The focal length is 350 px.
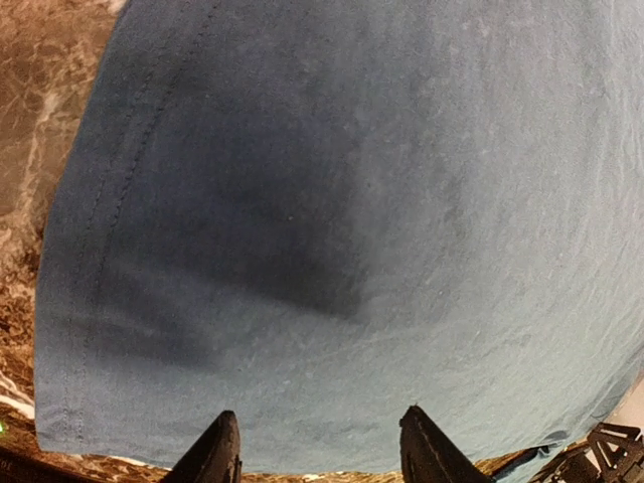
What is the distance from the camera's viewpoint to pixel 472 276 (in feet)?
0.422

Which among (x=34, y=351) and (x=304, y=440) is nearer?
(x=34, y=351)

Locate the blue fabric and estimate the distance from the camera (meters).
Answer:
(351,201), 0.101 meters

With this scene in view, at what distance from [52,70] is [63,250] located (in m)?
0.049

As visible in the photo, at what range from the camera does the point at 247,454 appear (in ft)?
0.443

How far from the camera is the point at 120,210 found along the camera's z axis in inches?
3.21

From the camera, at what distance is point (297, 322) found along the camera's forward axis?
0.368 feet

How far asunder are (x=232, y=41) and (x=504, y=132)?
9.5 centimetres

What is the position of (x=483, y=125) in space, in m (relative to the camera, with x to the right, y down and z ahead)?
(0.058, -0.040, 0.103)

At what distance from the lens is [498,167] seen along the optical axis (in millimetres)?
112

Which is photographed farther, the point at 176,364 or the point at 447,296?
the point at 447,296

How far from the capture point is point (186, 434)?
12.0cm

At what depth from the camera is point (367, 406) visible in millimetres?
143

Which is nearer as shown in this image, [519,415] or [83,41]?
[83,41]

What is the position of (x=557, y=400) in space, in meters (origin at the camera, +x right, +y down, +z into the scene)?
(0.224, 0.145, 0.238)

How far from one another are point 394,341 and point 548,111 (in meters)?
0.113

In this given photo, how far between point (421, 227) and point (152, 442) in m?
0.136

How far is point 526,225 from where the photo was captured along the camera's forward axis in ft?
0.421
